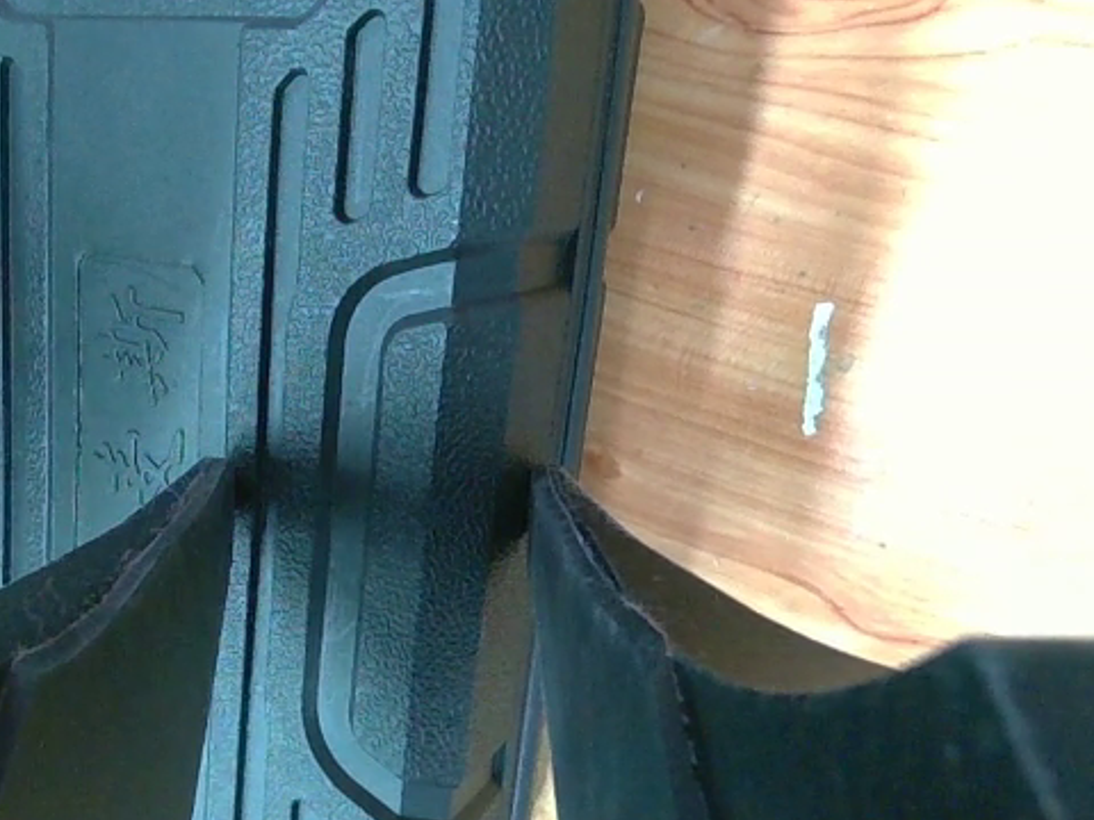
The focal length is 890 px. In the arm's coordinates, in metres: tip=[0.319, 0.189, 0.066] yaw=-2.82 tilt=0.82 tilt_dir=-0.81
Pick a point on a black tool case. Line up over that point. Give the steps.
Black tool case: at (258, 108)
Spot straight below the gripper: (383, 486)
Offset right in the picture ~ -0.014 m
Offset up in the picture ~ 0.060 m
Picture right, in the arm's axes = (cos(yaw), sin(yaw)) = (cos(-2.82), sin(-2.82)) = (-0.949, -0.316)
Picture up, in the arm's axes = (-sin(yaw), cos(yaw)) = (0.316, -0.949)
Move = offset right * picture right + offset up * picture up = -0.014 * (-0.949, -0.316) + 0.060 * (0.316, -0.949) = (0.032, -0.053) m
New position = tip + move = (0.319, 0.189) + (0.032, -0.053) = (0.351, 0.136) m
Length of the move = sqrt(0.032**2 + (-0.053)**2) = 0.062 m
Lined up already (within 0.02 m)? 0.062 >= 0.02, so no
